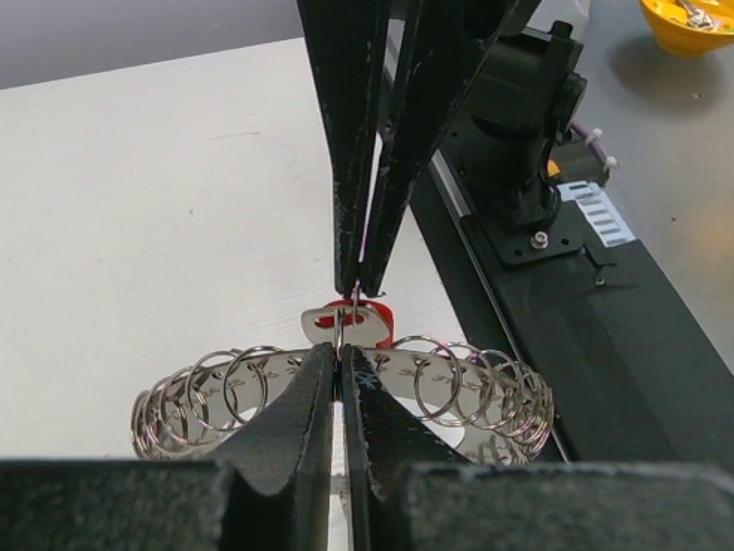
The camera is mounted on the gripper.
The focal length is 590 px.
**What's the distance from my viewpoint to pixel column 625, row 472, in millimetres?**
34 millimetres

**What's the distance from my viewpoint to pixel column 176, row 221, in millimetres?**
492 millimetres

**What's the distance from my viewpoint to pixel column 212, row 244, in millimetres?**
478 millimetres

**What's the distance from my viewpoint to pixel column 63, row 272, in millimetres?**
461 millimetres

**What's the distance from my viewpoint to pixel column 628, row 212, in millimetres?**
497 millimetres

